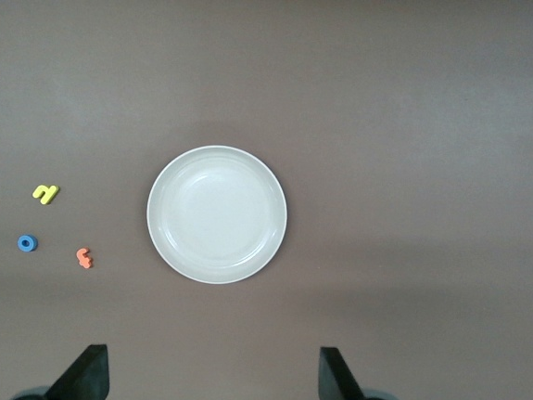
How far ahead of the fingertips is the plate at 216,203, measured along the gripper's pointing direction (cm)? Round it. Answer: 37 cm
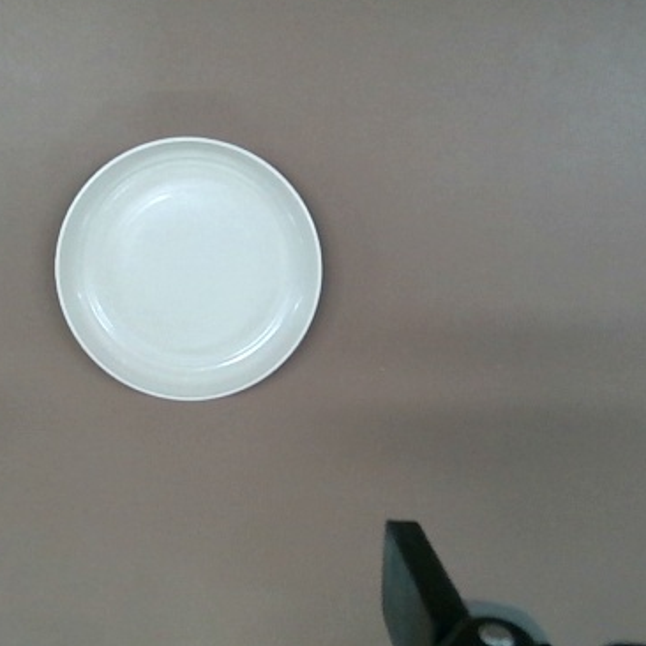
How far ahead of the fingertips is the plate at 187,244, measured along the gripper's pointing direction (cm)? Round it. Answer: 37 cm
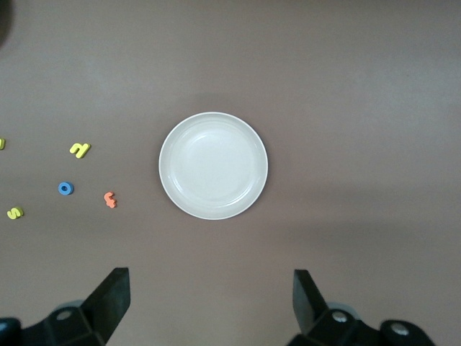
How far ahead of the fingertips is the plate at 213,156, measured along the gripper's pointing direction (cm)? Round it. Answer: 37 cm
